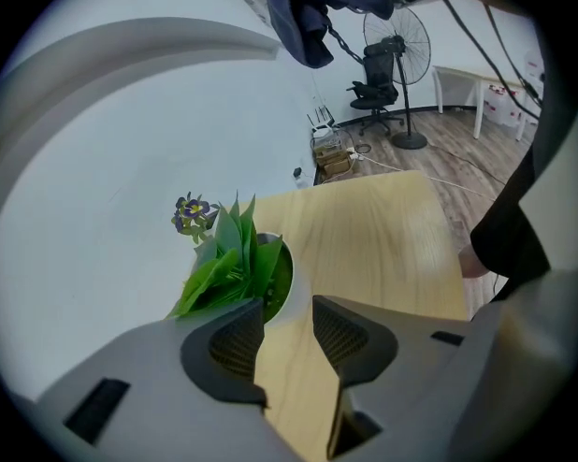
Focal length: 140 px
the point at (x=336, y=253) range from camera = 21.5 centimetres
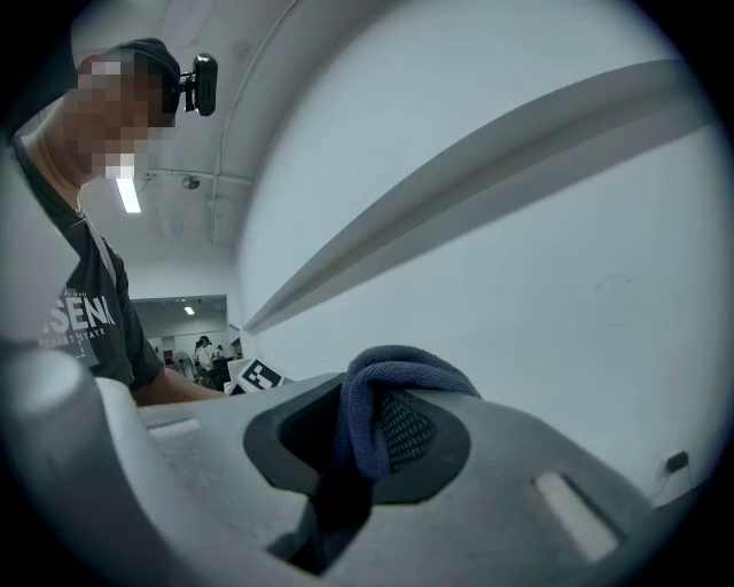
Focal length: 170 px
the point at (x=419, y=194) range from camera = 46.7 centimetres
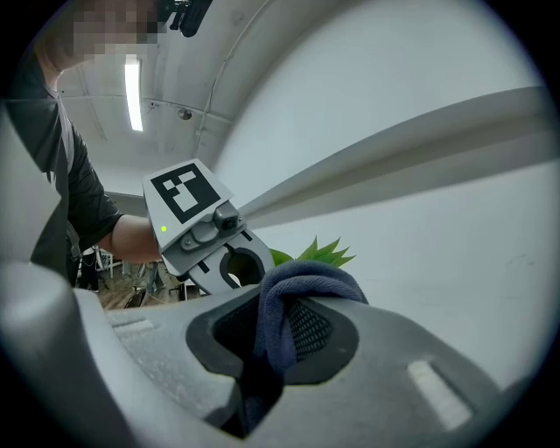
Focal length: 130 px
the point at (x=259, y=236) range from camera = 100.6 centimetres
